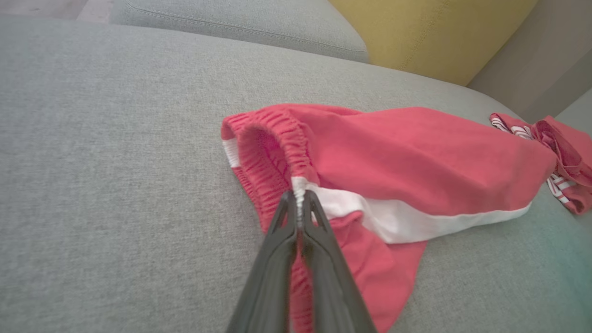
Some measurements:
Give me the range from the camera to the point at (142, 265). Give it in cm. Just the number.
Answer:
10.7
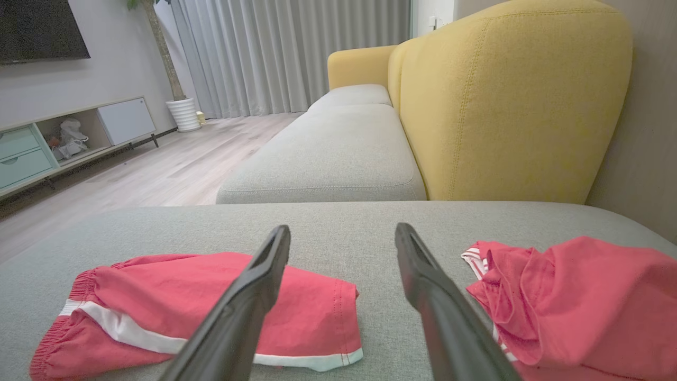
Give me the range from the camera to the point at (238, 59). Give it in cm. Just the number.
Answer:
348.8
